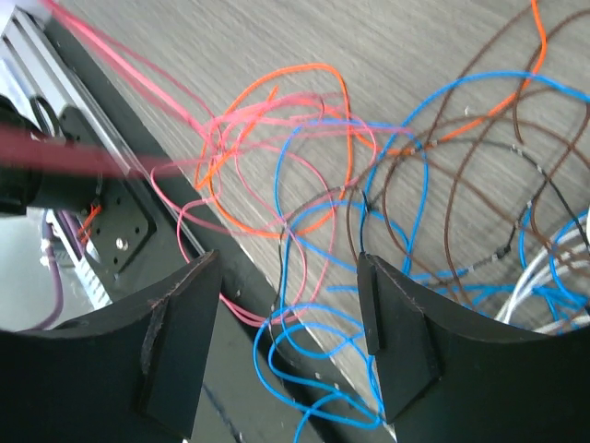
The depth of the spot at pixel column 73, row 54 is 41.9 cm.
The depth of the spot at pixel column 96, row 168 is 34.9 cm.
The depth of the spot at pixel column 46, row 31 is 46.0 cm.
